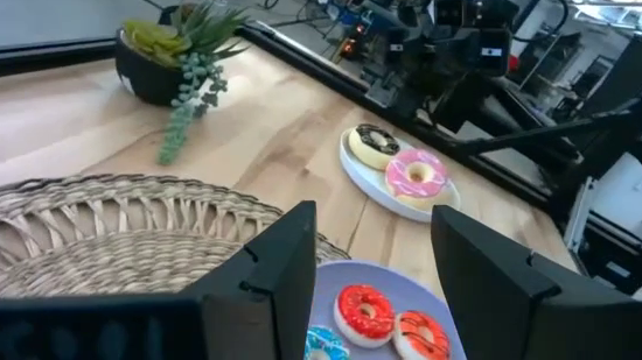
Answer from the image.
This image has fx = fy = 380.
Question: How far across, left or right, is the pink-iced donut at pixel (416,169) from the jaws?
Answer: 80 mm to the right

Question: Project the fingertip-to-pale iced donut at pixel (374,146) vector onto the approach axis: how long is it?
Answer: 366 mm

Question: Along the approach axis only, how far from the fingertips to the pink-iced donut at pixel (416,169)?
Answer: 361 mm

Question: hmm, the lilac plate at pixel (340,273)... left of my hand or right?
Answer: Left

Question: Distance from the end of the fingers to the white plate at pixel (367,177), please.
Answer: 346 mm

Question: find the forward offset of the lilac plate at pixel (340,273) from the fingertips along the approach axis
Answer: 145 mm

